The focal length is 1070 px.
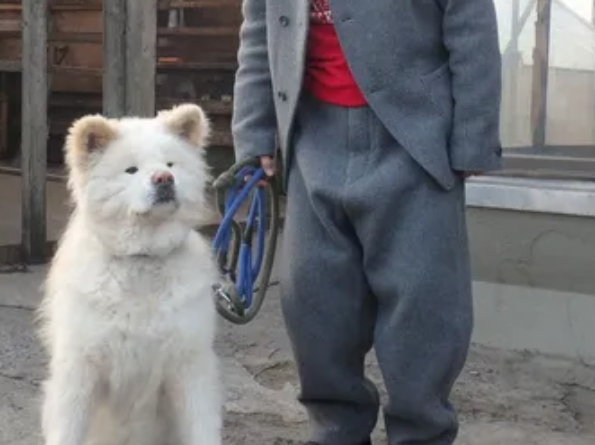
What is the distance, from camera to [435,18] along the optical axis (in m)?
3.18

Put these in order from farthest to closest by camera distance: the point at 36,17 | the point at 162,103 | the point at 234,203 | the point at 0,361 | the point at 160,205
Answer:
the point at 162,103 > the point at 36,17 > the point at 0,361 > the point at 234,203 > the point at 160,205

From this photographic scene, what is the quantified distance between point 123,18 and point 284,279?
435cm

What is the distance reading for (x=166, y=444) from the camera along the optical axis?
3.34 m

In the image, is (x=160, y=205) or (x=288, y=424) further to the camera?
(x=288, y=424)

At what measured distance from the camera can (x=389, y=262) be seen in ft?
10.6

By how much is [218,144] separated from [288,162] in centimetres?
513

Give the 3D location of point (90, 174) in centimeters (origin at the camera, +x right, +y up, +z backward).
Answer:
(-61, 14, -312)

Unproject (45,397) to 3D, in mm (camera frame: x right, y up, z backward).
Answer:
(-773, -538, -3288)

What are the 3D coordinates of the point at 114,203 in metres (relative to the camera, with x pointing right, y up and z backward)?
(-0.53, 0.05, -3.08)

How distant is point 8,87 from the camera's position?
38.5 ft

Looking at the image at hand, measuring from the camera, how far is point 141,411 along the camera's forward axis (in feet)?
10.6

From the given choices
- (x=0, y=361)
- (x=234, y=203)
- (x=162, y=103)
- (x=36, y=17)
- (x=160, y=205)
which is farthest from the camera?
(x=162, y=103)

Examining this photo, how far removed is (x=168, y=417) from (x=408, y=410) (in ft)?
2.39

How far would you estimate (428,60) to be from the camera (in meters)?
3.19

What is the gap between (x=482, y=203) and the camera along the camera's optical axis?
507 centimetres

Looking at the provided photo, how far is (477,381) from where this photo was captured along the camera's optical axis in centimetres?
475

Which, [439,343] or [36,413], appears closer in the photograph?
[439,343]

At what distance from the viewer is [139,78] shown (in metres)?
7.37

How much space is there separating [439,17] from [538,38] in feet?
6.99

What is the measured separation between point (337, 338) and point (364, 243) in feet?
1.07

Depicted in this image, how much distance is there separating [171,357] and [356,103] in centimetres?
94

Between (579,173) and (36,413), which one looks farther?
(579,173)
